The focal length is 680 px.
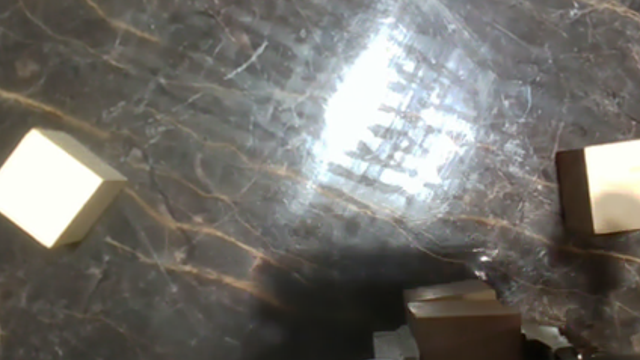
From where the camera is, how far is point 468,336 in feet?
0.593

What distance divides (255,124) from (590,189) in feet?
0.408

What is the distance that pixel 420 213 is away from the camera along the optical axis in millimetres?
262

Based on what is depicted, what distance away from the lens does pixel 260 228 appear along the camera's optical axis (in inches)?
10.38

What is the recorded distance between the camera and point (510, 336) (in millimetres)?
180

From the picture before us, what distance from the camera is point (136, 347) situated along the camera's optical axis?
0.265m

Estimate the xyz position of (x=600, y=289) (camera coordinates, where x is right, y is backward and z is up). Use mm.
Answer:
(108, -259, -42)

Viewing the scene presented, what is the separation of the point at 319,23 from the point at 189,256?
10.3 centimetres

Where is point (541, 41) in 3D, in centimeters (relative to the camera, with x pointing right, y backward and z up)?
(8.5, -26.1, 5.3)

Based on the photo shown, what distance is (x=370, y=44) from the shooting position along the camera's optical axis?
263 millimetres

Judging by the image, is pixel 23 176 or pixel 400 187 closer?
pixel 23 176

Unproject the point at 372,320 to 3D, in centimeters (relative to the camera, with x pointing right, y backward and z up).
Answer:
(2.0, -26.2, -5.4)

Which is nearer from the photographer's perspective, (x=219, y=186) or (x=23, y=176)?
(x=23, y=176)

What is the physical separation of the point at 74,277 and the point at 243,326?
0.067 metres

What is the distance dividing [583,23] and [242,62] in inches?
5.18

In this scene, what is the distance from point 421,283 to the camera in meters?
0.262

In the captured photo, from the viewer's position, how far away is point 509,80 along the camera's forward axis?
10.28 inches

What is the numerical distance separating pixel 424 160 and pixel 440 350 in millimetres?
97

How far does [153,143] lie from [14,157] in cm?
4.9

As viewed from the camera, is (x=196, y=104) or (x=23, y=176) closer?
(x=23, y=176)

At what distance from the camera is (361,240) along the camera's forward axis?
0.861 feet
